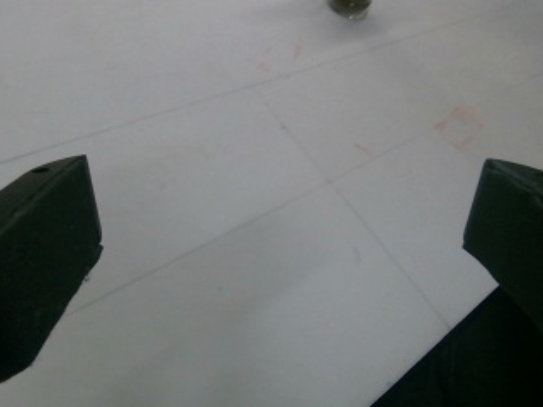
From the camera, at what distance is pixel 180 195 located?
0.205m

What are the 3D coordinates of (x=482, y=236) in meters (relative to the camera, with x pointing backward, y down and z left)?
(-0.088, 0.008, -0.050)

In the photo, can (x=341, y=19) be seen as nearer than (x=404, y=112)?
No

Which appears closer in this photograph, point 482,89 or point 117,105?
point 117,105

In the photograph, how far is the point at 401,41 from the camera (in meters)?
0.343

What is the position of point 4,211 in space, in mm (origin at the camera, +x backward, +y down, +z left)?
(-60, 1, 45)

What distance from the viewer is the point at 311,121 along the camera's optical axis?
0.261 metres

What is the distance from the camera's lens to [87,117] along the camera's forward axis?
0.216 m

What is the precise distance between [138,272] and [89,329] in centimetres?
3.3

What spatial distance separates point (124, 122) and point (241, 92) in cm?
8.4

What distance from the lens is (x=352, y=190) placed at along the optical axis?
237 mm

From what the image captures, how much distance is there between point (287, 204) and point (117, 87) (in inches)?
5.26

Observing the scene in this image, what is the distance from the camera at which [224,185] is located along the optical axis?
0.708ft

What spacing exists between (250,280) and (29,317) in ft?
0.439

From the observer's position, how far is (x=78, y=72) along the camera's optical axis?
233mm

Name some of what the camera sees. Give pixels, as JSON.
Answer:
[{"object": "raised green lid", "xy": [350, 7]}]

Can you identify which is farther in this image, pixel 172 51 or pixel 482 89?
pixel 482 89

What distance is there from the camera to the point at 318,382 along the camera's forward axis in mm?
172
